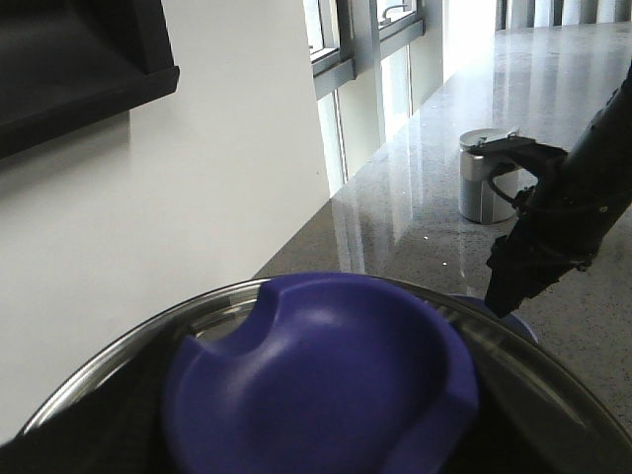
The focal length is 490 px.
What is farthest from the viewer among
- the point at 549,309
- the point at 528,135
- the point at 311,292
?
the point at 528,135

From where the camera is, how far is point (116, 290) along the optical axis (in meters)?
0.499

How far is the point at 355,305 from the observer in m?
0.104

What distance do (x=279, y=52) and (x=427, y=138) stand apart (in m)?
0.536

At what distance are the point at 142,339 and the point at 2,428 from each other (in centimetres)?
33.9

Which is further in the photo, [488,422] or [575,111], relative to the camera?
[575,111]

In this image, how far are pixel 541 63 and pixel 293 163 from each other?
4.154ft

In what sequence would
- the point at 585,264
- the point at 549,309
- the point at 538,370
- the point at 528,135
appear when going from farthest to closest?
the point at 528,135, the point at 549,309, the point at 585,264, the point at 538,370

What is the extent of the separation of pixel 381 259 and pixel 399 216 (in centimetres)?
13.2

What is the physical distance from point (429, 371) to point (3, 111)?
36.2cm

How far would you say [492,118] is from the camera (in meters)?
1.226

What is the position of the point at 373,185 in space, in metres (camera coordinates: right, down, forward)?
(0.113, -0.063, 0.956)

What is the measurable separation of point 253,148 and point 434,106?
0.855 m

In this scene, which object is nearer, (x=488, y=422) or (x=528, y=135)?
(x=488, y=422)

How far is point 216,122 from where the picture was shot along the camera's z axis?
616mm

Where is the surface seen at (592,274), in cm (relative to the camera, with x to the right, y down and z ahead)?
(35.4, 7.3, 63.0)

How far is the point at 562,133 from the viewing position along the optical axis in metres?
1.060

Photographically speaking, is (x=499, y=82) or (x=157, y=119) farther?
(x=499, y=82)

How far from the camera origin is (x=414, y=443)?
0.079 m

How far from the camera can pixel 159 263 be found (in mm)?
549

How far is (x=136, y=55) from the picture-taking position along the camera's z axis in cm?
42.7

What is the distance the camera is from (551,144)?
40.01 inches

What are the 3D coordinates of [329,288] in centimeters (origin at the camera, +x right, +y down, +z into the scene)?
(0.3, 1.6, 10.6)
